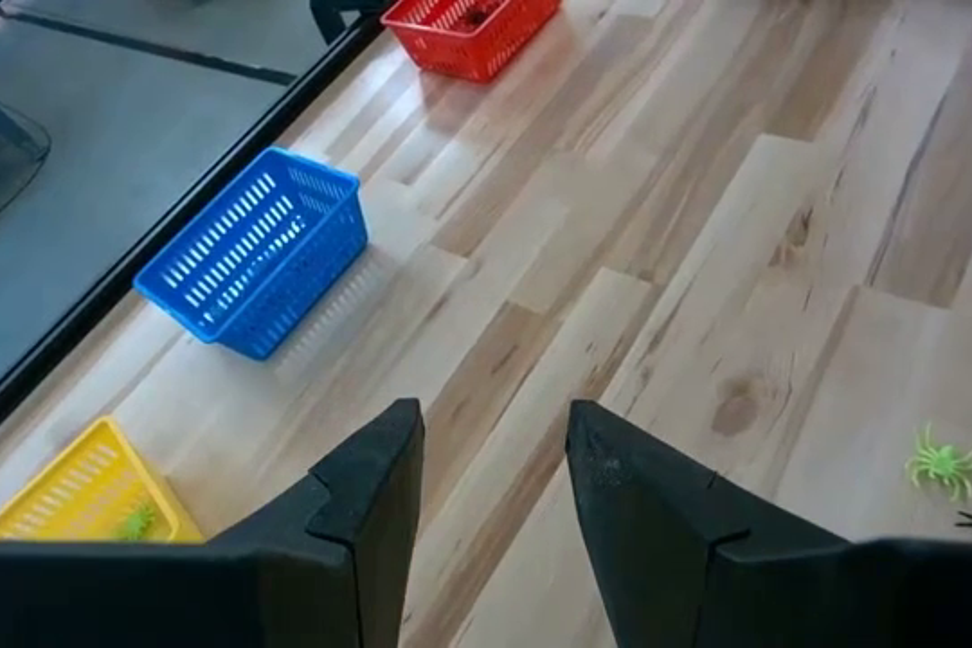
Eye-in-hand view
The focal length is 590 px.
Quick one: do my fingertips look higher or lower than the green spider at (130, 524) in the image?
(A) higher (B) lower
(A)

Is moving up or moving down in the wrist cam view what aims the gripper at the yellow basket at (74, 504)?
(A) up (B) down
(B)

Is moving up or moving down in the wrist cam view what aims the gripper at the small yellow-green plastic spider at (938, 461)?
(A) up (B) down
(B)

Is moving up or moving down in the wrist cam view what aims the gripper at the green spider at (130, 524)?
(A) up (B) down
(B)

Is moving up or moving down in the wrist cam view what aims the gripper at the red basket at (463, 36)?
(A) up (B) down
(A)

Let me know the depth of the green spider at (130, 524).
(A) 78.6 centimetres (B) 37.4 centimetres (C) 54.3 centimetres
(B)

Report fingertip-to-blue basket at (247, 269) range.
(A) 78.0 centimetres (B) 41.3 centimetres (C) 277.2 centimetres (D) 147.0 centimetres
(B)

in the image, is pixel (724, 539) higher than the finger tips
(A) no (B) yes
(A)

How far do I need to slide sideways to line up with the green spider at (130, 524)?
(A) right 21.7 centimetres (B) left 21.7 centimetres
(B)

